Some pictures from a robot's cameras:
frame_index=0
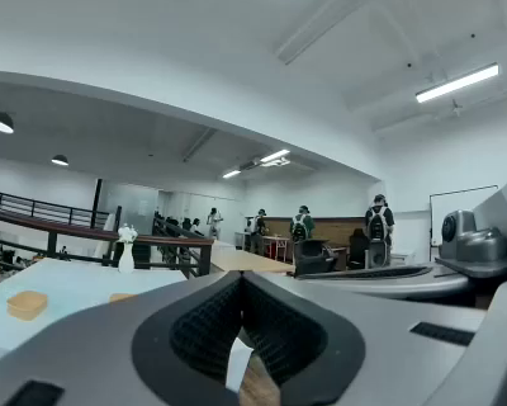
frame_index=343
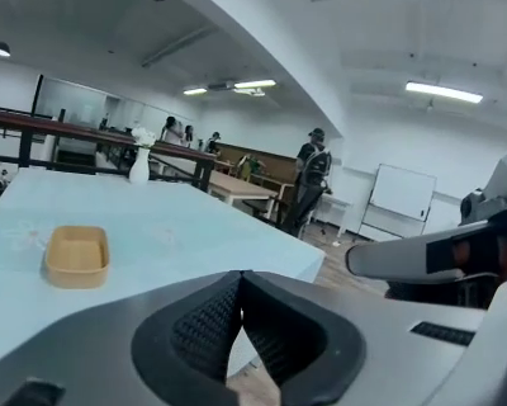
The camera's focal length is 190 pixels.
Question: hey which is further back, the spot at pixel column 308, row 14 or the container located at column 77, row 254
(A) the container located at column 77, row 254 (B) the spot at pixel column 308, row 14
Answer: B

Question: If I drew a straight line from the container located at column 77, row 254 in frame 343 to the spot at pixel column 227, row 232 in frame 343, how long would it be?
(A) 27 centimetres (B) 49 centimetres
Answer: B

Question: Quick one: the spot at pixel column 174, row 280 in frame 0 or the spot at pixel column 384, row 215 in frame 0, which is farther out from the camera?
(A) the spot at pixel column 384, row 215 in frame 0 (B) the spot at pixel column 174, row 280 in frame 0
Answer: A

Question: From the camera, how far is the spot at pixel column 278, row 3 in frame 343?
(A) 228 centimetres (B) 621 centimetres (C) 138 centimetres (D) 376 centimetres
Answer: C

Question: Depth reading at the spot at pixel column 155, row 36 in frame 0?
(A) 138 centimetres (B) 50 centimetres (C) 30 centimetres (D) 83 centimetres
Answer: A

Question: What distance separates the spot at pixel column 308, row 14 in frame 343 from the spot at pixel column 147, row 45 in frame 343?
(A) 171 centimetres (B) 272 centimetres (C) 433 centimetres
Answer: C

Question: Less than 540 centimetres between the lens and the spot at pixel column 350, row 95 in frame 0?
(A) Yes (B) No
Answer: A

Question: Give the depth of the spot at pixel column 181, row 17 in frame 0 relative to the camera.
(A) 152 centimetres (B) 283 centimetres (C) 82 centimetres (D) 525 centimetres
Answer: A

